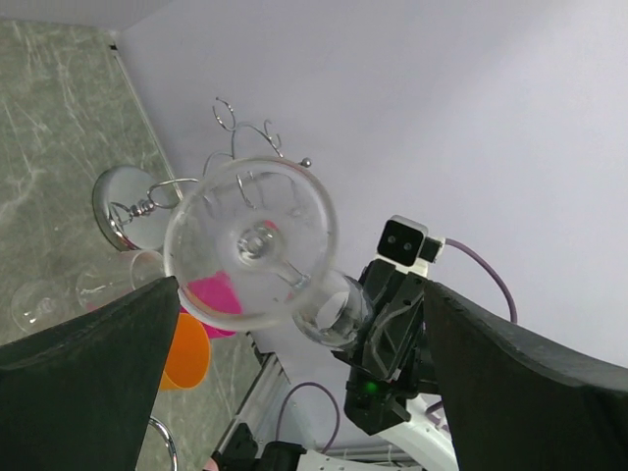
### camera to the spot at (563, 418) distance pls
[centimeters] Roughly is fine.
6 cm

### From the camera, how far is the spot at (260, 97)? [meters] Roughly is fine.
0.75 m

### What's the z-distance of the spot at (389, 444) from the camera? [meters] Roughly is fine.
0.92 m

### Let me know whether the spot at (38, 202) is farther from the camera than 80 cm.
no

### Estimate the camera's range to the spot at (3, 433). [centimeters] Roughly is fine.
7 cm

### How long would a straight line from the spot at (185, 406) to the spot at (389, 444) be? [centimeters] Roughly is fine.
48 cm

